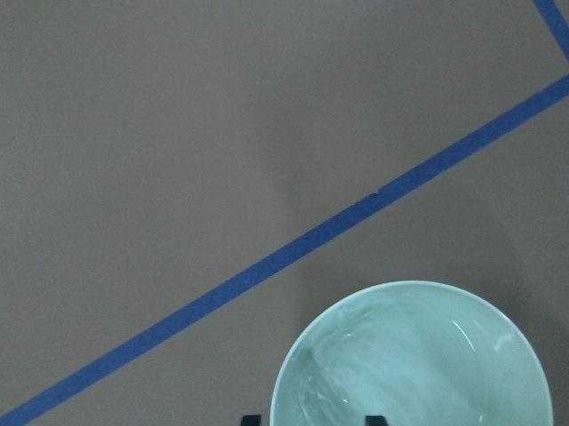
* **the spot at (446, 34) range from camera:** 0.223 metres
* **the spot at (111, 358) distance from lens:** 0.219 metres
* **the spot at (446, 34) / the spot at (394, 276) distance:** 0.134 metres
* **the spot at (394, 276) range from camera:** 0.223 metres
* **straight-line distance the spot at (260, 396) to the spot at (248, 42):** 0.190 metres
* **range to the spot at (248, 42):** 0.219 metres
